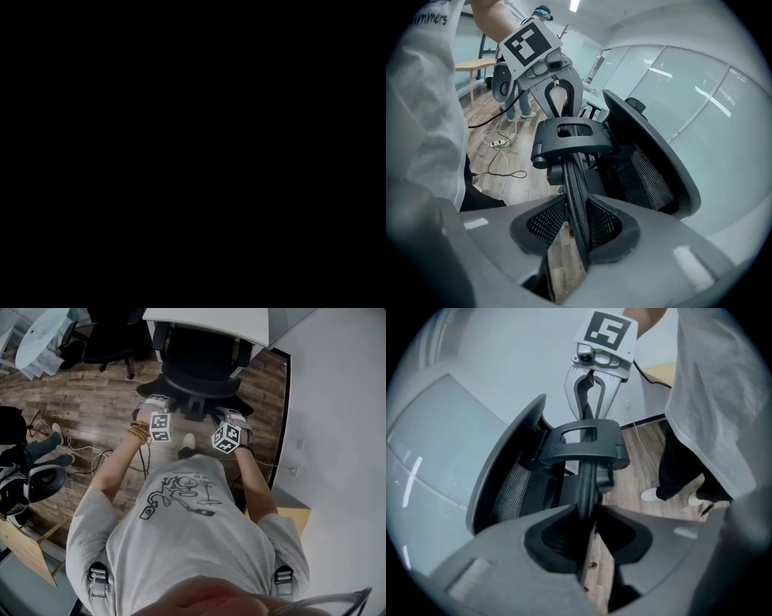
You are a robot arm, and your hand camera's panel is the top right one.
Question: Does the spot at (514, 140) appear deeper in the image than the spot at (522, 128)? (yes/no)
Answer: No.

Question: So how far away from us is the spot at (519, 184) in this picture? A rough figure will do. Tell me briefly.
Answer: Somewhere near 822 mm.

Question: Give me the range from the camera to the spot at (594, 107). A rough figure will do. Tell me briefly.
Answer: About 1162 mm.

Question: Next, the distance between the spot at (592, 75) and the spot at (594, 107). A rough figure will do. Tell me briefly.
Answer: Approximately 3050 mm.

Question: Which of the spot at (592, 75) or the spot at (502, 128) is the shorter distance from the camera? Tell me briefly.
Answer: The spot at (502, 128) is in front.

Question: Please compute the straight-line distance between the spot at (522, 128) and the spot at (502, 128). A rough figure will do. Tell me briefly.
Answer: That's roughly 294 mm.

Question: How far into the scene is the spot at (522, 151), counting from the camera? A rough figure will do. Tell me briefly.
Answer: The depth is 1034 mm.

